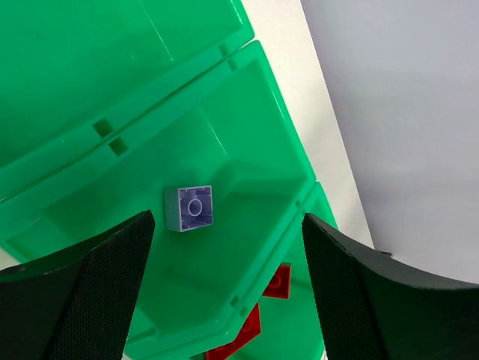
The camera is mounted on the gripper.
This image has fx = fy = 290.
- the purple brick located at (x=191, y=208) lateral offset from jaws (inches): left: 1.2
